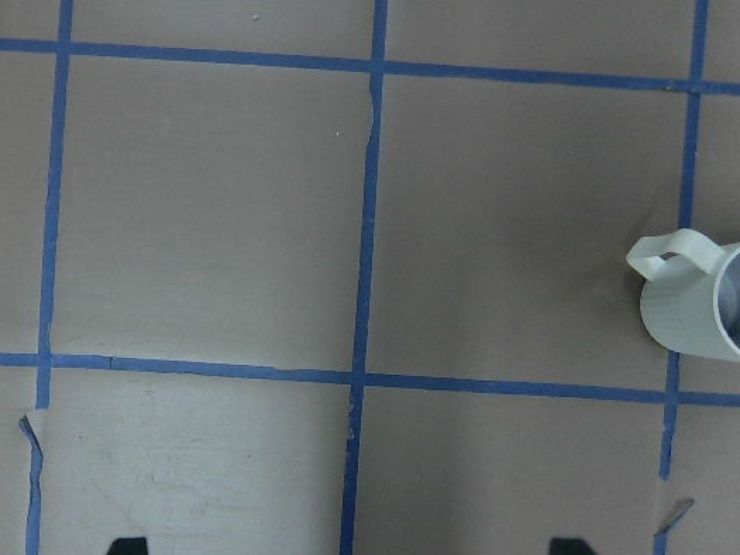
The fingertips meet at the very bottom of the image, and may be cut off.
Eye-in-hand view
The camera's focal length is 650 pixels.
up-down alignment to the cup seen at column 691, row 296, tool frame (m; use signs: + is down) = -0.04
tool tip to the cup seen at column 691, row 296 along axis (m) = 0.27
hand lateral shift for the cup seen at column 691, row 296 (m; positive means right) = 0.25
